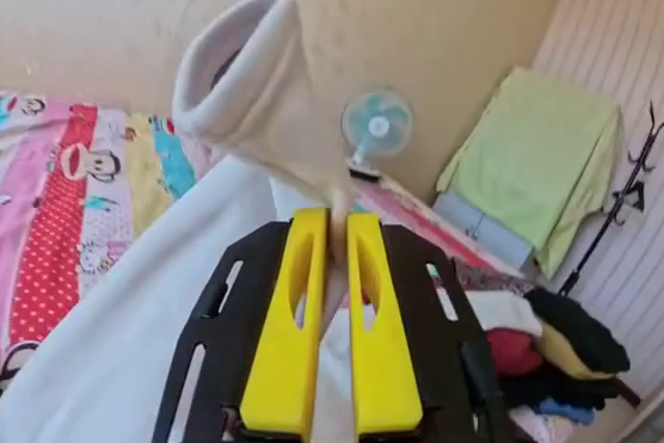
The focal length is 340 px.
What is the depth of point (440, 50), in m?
1.81
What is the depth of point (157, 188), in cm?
78.0
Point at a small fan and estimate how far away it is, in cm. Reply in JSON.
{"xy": [377, 124], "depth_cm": 153.2}
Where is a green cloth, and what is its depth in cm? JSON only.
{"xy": [539, 161], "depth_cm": 192.4}
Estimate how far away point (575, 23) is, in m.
2.05
